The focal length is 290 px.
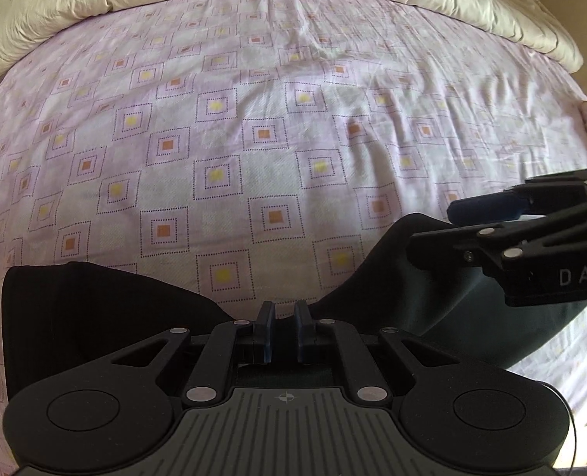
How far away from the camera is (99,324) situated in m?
0.14

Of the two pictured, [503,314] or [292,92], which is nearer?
[503,314]

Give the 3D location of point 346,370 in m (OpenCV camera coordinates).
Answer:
(0.014, 0.034, 0.069)

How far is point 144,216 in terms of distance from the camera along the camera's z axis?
0.21 m

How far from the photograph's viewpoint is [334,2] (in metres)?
0.38

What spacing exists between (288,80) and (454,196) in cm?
20.5

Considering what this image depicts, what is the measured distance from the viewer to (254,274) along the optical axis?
0.21 meters

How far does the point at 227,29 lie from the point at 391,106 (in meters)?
0.24

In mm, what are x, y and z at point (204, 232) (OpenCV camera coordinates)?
(-68, -4, 212)

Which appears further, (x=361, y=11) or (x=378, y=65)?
(x=361, y=11)

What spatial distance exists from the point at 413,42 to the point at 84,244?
1.674ft

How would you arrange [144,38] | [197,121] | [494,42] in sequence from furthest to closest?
[494,42]
[144,38]
[197,121]

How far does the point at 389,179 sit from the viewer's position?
0.24m

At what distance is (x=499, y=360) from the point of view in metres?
0.17

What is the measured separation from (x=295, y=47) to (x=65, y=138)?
28.6cm

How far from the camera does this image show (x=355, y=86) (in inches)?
11.10

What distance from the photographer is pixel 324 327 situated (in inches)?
3.89

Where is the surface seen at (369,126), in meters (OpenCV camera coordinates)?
(0.075, -0.110, 0.265)

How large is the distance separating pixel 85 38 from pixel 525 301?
614mm

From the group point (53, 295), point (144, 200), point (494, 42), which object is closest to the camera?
point (53, 295)

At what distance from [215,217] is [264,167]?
0.06 metres

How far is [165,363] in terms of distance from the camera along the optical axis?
0.223 feet
